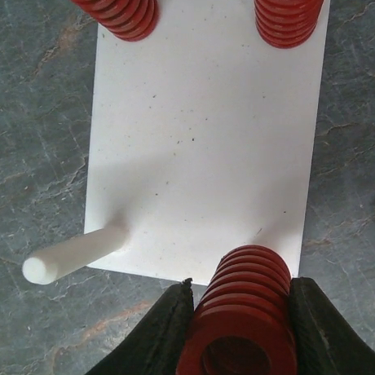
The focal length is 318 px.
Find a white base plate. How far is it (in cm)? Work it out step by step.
Location: (205, 133)
Endpoints: (91, 127), (312, 143)
Size in pixels = sqrt((312 - 91)^2 + (143 - 127)^2) = 222 px
Actual size ≈ 12.5 cm
Distance from the camera = focal length * actual size / size in pixels = 318 * 12.5 / 222 = 17.9 cm
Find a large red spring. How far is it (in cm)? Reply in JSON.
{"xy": [245, 313], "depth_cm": 7.7}
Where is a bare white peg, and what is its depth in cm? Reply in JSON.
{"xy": [74, 255], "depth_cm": 13.1}
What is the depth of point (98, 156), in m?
0.18
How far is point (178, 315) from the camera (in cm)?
7.5
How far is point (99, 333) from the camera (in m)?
0.20
